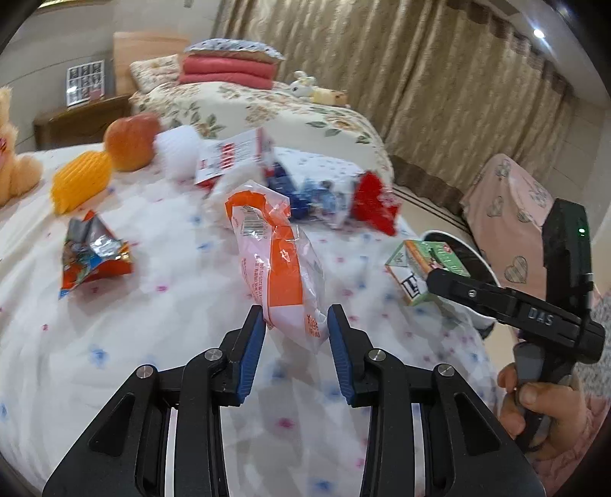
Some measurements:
Farther one, the white foam sleeve seen at [178, 147] or the spot at pixel [99, 231]?
white foam sleeve seen at [178, 147]
Please report the distance between the lens and the white dotted bedspread seen at [160, 306]. (in centimeters) Digits only.
14.2
Checking: how far is the red packet seen at [372, 202] from my camera right now (centimeters)? Digits only.
26.0
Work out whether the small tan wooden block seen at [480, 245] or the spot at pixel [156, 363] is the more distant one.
no small tan wooden block in view
